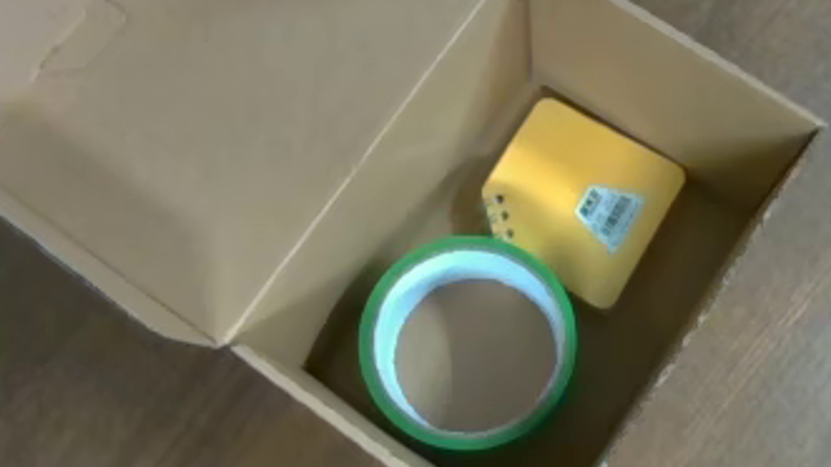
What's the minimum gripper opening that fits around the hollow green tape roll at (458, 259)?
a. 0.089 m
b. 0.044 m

a

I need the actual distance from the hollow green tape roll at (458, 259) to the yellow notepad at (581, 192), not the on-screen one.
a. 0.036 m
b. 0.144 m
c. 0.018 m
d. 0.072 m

d

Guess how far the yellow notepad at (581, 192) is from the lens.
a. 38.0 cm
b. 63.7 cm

a

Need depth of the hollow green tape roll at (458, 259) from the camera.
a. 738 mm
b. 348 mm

b

